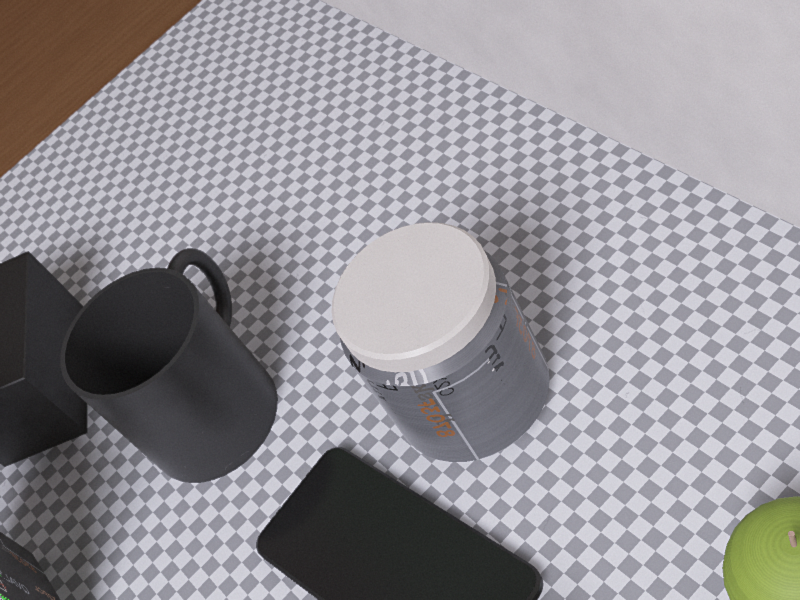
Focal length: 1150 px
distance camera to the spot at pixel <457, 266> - 554 millimetres
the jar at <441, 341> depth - 533 millimetres
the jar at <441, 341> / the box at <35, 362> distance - 291 millimetres
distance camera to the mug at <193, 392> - 615 millimetres
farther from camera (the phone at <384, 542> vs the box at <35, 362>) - The box
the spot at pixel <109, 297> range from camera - 654 millimetres
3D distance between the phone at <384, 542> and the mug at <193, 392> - 129 millimetres
